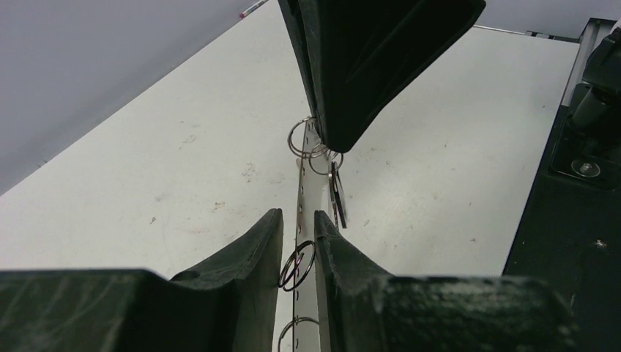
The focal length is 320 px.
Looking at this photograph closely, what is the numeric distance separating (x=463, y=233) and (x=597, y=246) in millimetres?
136

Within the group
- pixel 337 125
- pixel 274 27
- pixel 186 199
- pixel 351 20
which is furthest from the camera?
pixel 274 27

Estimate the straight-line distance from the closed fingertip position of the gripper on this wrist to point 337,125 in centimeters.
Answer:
4.6

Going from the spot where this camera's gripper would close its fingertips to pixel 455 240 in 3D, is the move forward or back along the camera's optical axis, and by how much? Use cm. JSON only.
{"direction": "forward", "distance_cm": 22.4}

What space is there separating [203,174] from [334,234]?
42.1cm

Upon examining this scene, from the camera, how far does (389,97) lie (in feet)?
0.438

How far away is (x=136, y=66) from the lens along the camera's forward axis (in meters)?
0.676

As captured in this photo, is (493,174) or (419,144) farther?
(419,144)

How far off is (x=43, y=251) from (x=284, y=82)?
470mm

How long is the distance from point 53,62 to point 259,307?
689 mm

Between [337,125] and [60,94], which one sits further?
[60,94]

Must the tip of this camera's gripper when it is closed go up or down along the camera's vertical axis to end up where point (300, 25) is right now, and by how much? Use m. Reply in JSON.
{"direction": "up", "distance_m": 0.075}

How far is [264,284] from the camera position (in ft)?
0.269

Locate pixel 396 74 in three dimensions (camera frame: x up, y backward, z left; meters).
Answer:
(0.042, -0.127, -0.035)

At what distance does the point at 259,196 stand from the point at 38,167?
0.451m

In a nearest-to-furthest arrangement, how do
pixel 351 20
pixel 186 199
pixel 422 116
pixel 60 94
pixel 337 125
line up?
pixel 351 20 < pixel 337 125 < pixel 186 199 < pixel 422 116 < pixel 60 94

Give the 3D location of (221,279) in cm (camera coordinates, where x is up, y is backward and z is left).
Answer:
(-2.2, -6.9, 1.9)

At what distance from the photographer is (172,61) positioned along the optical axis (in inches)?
29.15

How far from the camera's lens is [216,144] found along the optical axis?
0.531 meters

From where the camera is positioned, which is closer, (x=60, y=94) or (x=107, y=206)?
(x=107, y=206)

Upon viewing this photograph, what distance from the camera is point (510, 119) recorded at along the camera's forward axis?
477 mm

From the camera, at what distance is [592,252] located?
0.340m

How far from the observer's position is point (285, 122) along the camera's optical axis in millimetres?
542

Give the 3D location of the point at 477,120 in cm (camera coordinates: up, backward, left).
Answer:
(9.1, -48.4, -26.0)

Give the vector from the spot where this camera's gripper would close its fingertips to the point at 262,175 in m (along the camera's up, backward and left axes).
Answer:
(0.023, -0.325, 0.064)

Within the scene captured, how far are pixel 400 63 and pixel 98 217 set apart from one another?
50.2 cm

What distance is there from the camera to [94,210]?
478 millimetres
